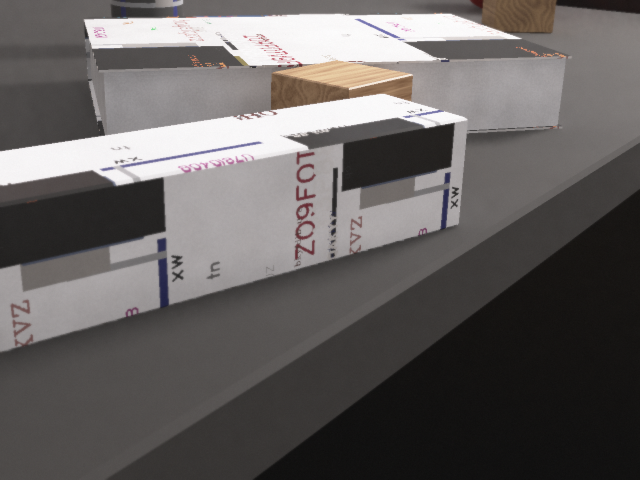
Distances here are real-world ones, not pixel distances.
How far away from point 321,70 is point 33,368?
18.2cm

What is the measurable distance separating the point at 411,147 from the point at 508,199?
68 mm

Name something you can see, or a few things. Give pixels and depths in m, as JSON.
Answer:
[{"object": "book", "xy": [247, 49], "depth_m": 0.411}]

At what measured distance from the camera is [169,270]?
0.24m

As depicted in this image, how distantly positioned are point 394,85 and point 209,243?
128 millimetres

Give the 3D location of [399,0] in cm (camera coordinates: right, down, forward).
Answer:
(7.8, -23.6, 88.1)

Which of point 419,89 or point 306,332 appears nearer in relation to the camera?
point 306,332

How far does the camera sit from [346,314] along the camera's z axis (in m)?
0.24

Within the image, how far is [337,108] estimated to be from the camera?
0.30 m

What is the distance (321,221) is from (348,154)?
2.1cm

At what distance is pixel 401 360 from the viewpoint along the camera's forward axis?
0.879 feet

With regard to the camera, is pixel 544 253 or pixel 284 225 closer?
pixel 284 225

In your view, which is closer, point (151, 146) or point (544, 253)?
point (151, 146)

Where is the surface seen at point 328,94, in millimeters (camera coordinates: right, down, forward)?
(3, -53, 326)

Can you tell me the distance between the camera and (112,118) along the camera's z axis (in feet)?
1.21

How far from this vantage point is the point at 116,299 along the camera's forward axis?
22.9 centimetres

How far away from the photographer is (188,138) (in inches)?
10.13

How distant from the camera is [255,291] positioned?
0.25 meters
